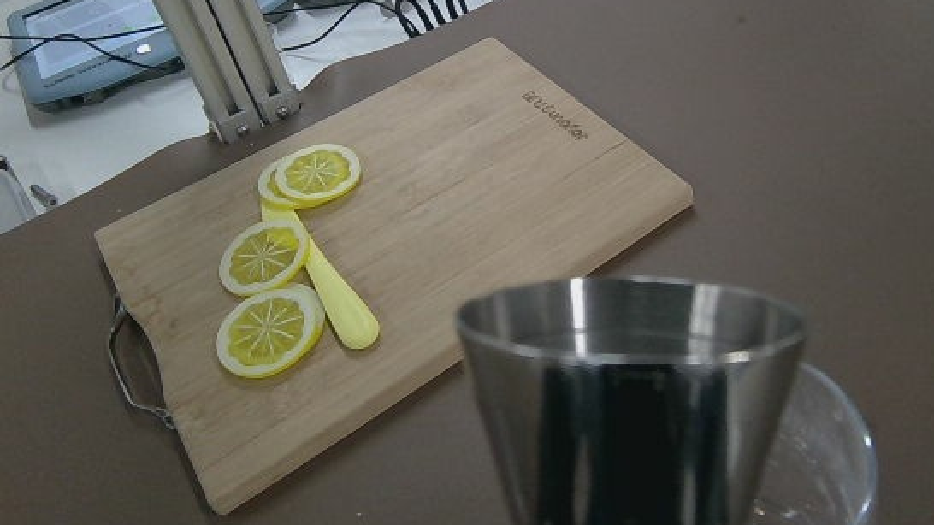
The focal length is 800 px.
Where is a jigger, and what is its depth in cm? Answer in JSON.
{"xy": [633, 433], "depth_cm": 17.6}
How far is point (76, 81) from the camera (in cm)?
84.2
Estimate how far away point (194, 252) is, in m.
0.52
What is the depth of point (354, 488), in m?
0.41
